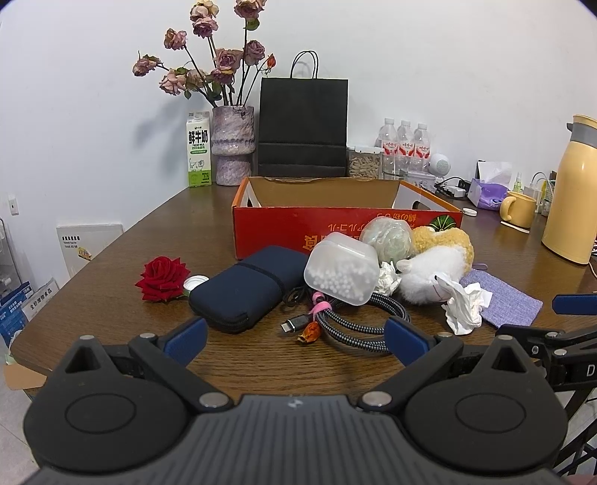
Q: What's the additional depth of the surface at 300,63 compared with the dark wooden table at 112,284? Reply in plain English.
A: Compared with the dark wooden table at 112,284, the surface at 300,63 is farther from the lens by 46.4 centimetres.
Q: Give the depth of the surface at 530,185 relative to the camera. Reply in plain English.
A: The range from the camera to the surface at 530,185 is 72.2 centimetres.
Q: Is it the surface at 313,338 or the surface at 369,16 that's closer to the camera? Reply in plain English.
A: Comparing the surface at 313,338 with the surface at 369,16, the nearer to the camera is the surface at 313,338.
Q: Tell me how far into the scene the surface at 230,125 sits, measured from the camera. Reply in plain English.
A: Relative to the camera, the surface at 230,125 sits at a depth of 73.5 centimetres.
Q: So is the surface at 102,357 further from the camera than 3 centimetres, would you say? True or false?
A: True
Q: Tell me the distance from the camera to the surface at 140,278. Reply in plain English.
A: The distance from the camera to the surface at 140,278 is 32.0 centimetres.
